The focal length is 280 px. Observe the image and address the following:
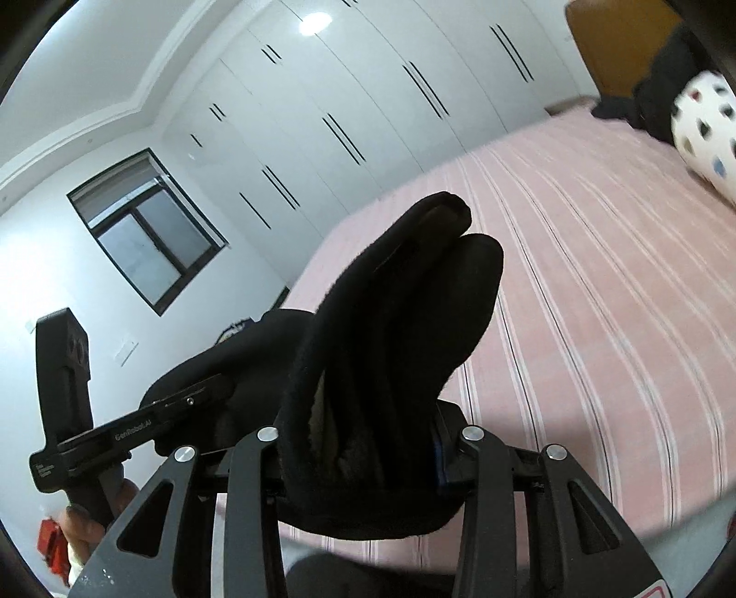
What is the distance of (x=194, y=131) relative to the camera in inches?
80.68

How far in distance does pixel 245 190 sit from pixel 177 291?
1.212m

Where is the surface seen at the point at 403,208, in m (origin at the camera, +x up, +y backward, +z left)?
(0.459, -1.206, -0.150)

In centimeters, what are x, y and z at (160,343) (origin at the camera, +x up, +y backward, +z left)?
(-29.2, -203.0, 187.1)

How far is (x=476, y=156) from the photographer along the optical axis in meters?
1.204

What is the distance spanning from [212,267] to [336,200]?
56.69 inches

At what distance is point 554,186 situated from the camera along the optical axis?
0.617 m

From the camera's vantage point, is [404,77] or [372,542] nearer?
[372,542]

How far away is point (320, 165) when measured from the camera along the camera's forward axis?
223.2cm

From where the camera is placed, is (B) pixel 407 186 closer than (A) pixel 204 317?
Yes

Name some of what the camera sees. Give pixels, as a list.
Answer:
- pants (396,331)

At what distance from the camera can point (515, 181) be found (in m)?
0.774

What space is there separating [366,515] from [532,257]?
56.9 centimetres

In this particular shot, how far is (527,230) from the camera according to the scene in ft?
1.875

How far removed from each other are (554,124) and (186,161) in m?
3.304

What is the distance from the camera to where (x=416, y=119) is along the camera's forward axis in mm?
1826

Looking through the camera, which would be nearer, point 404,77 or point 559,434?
point 559,434

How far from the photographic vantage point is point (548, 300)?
16.17 inches
